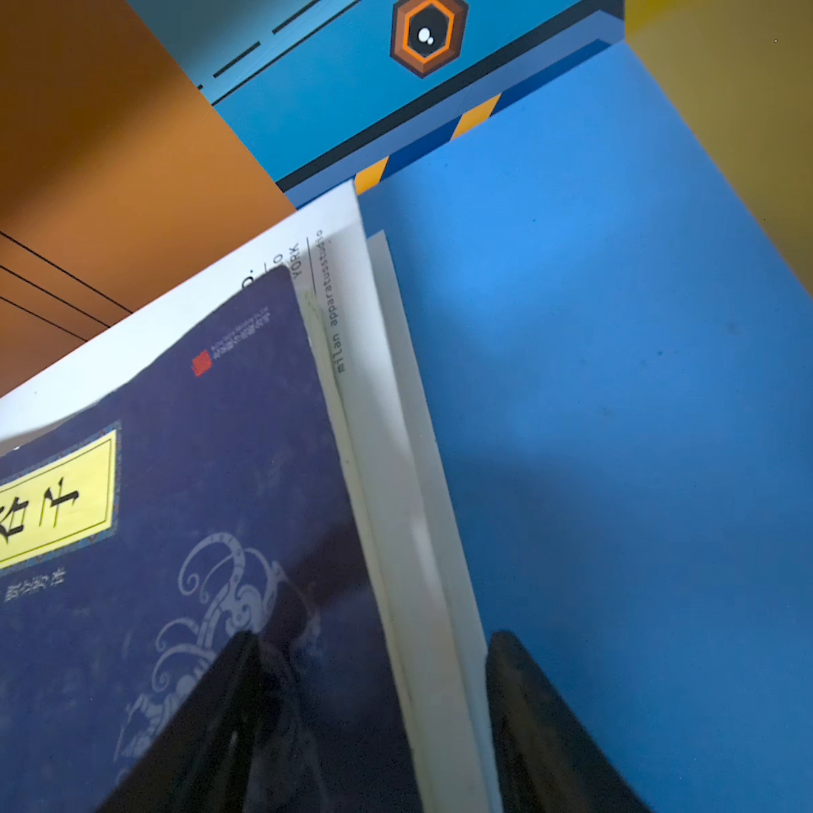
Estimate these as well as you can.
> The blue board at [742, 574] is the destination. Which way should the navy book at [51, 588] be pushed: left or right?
right
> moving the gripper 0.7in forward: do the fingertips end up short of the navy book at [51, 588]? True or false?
true
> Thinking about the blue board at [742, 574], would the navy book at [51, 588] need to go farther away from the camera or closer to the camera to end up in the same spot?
closer
